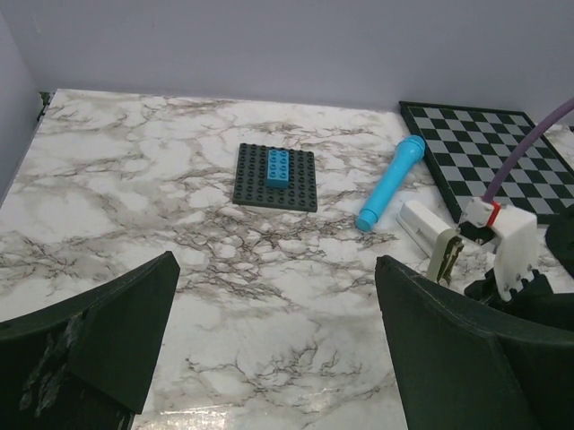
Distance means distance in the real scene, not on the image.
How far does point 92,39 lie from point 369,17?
1.528 feet

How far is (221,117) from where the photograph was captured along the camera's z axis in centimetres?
64.2

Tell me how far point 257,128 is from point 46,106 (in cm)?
37.7

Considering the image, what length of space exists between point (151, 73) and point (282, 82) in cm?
24.2

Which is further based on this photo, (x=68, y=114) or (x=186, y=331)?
(x=68, y=114)

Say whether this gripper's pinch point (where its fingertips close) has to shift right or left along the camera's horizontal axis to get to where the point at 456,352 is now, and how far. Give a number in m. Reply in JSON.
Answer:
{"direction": "right", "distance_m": 0.044}

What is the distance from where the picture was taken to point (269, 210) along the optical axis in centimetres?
52.5

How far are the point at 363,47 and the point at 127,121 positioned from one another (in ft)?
1.441

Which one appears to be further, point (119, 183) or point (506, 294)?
point (119, 183)

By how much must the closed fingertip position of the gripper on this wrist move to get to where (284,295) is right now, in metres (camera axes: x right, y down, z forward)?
(0.000, 0.078, 0.298)

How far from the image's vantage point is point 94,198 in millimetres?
489

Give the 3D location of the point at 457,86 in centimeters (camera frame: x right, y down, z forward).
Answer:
(35.3, -27.9, 73.0)

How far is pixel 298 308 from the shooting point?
1.439ft

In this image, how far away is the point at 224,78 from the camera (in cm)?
65.5

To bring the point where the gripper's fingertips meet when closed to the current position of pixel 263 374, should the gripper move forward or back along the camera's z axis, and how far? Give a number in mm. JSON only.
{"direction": "forward", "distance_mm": 235}

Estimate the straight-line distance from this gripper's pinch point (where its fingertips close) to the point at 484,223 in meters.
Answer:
0.204

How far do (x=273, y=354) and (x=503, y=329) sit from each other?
0.359 m

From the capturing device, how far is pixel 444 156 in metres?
0.647

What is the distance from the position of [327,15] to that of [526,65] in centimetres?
43.7

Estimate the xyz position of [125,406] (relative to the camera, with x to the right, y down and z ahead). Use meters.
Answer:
(-0.049, 0.055, 0.103)

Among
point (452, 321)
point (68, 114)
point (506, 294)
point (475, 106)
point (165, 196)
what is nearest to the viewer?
point (452, 321)

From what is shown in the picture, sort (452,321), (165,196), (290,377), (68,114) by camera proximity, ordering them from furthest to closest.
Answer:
(68,114) > (165,196) > (290,377) > (452,321)

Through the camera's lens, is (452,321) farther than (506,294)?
No

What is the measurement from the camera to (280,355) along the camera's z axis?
40.0cm

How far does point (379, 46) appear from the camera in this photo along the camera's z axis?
639 millimetres

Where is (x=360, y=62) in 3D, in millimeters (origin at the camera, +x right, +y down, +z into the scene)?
(135, -297, 661)

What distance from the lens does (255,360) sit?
0.392 metres
